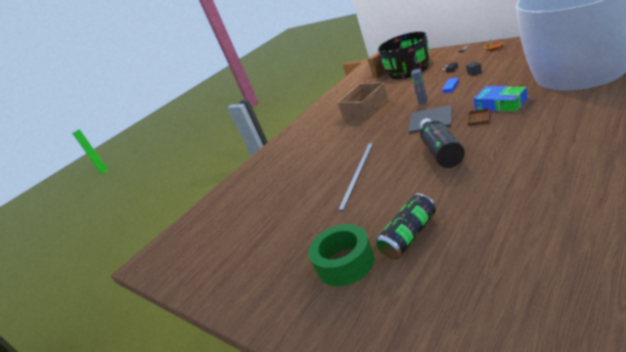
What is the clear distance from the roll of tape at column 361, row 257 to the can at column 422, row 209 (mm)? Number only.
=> 11
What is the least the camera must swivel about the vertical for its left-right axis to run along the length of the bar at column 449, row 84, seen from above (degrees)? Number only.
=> 58
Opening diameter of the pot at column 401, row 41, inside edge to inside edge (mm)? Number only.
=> 170
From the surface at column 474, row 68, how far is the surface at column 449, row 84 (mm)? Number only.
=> 95
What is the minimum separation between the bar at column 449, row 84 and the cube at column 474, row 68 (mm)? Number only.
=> 43
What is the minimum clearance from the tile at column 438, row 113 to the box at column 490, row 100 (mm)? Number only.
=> 60
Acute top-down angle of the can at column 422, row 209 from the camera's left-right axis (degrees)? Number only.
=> 48
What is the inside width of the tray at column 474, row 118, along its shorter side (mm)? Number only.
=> 47
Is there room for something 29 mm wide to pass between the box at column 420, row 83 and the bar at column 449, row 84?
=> yes
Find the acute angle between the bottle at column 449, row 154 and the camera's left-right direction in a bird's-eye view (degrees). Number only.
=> 86
